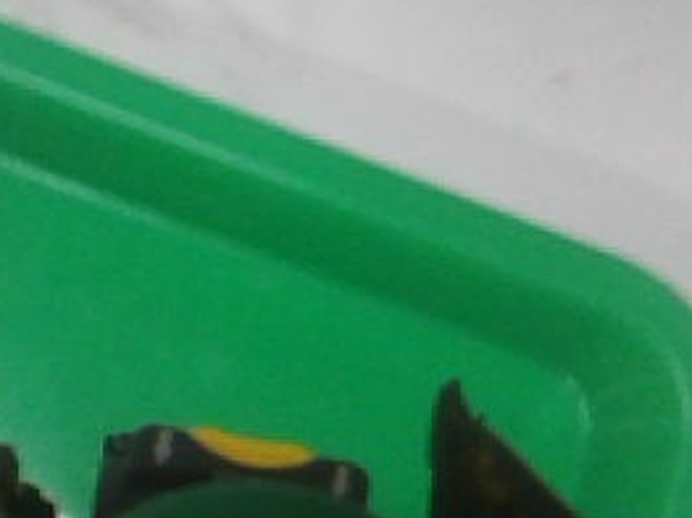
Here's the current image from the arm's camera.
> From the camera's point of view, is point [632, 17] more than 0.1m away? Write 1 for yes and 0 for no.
1
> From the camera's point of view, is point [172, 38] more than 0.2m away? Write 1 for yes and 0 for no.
1
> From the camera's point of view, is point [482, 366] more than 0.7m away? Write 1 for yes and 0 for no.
0
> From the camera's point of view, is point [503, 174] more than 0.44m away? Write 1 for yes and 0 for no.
0
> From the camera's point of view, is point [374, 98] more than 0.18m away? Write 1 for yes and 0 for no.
1
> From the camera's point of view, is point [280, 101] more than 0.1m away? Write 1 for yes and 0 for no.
1
